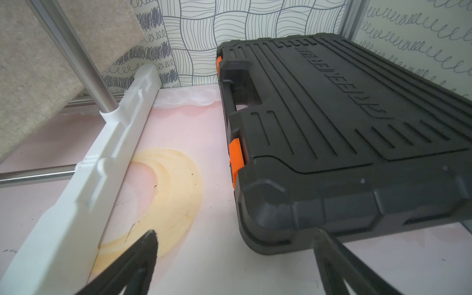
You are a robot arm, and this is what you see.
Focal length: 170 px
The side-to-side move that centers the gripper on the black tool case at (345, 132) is 10.4 centimeters to the right.
